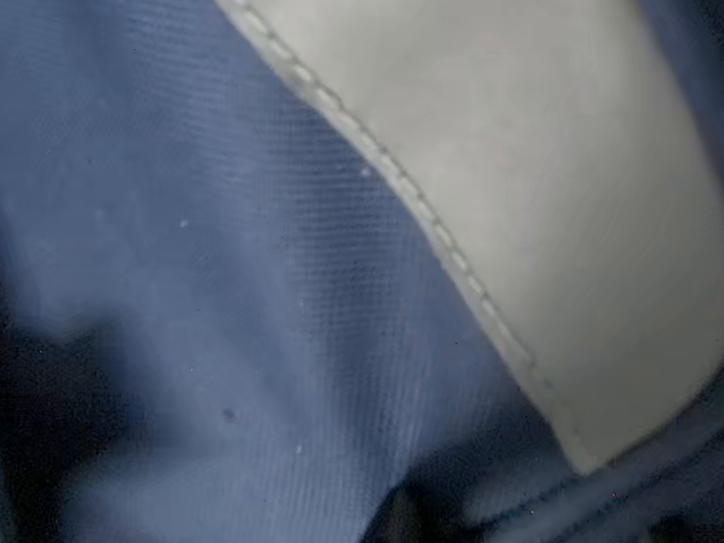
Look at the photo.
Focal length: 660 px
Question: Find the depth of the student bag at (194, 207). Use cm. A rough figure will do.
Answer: 10

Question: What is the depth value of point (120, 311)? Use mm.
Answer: 118

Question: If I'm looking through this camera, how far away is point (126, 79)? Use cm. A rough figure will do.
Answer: 10

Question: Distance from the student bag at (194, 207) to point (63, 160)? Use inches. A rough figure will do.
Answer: 1

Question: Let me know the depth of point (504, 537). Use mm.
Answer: 93

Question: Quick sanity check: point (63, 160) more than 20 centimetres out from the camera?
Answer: no

